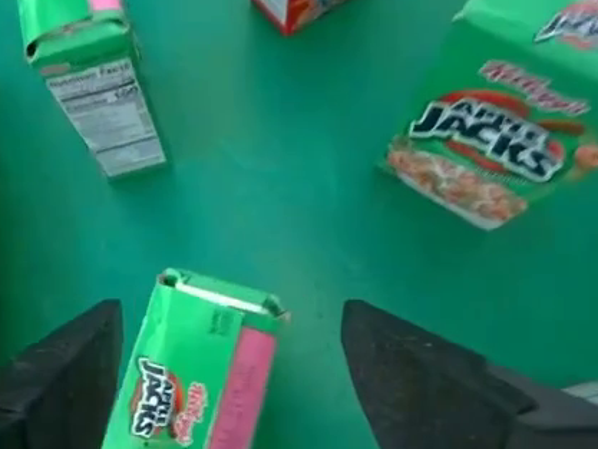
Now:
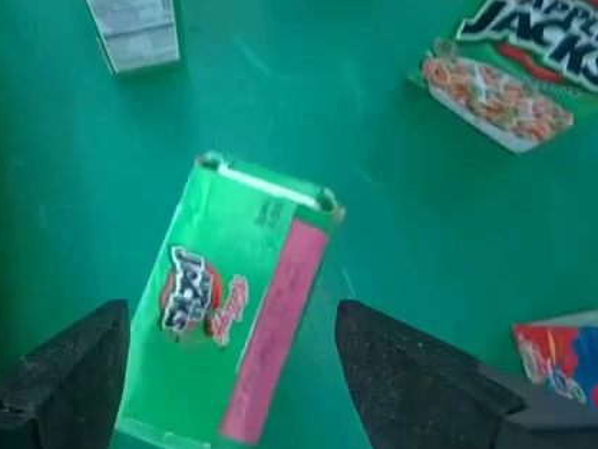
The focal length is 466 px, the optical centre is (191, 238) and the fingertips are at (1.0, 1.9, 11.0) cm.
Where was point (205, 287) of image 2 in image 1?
[168, 394]
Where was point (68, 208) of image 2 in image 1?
[68, 301]
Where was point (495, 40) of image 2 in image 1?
[442, 138]
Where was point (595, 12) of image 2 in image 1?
[519, 118]
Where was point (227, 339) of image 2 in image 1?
[189, 440]
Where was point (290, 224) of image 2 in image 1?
[239, 331]
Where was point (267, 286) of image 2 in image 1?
[222, 389]
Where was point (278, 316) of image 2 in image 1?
[236, 416]
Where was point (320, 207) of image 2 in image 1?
[268, 312]
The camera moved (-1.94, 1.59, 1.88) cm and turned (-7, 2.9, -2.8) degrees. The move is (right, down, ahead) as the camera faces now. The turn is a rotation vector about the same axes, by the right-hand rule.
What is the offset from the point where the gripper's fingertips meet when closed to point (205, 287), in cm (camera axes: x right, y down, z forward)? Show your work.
In image 1: (168, 394)
Lens distortion: small
Corrected for the turn = (168, 394) rotated by (7, -2.9, 2.8) degrees = (139, 332)
Parallax in x = 139 - 205 = -66 px
Pixels from centre = 139 - 191 = -52 px
Depth = (focal length × move right - pixels from centre × move ahead) / parallax = (466 × (-1.94) - (-52) × 1.88) / (-66) = (-904.04 - (-97.76)) / (-66) = -806.28 / (-66) = 12.2 cm
Right of the camera = (x - centre x) × depth / focal length = (205 - 191) × 12.2 / 466 = 0.4 cm
Down from the camera = (y - centre y) × depth / focal length = (287 - 238) × 12.2 / 466 = 1.3 cm
Offset = (right, down, depth) - fingertips = (0.4, 1.3, 12.2) - (1.0, 1.9, 11.0) = (-0.6, -0.6, 1.2) cm
Between the fingers? maybe
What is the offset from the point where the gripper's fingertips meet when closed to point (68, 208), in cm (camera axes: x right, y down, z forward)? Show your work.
In image 1: (68, 301)
Lens distortion: small
Corrected for the turn = (68, 301) rotated by (7, -2.9, 2.8) degrees = (42, 238)
Parallax in y = 238 - 208 = 30 px
Pixels from centre = 238 - 238 = 0 px
Depth = (focal length × move down - pixels from centre × move ahead) / parallax = (466 × 1.59 - 0 × 1.88) / 30 = (740.94 - 0) / 30 = 740.94 / 30 = 24.7 cm
Right of the camera = (x - centre x) × depth / focal length = (68 - 191) × 24.7 / 466 = -6.5 cm
Down from the camera = (y - centre y) × depth / focal length = (208 - 238) × 24.7 / 466 = -1.6 cm
Offset = (right, down, depth) - fingertips = (-6.5, -1.6, 24.7) - (1.0, 1.9, 11.0) = (-7.5, -3.5, 13.7) cm
Between the fingers? no
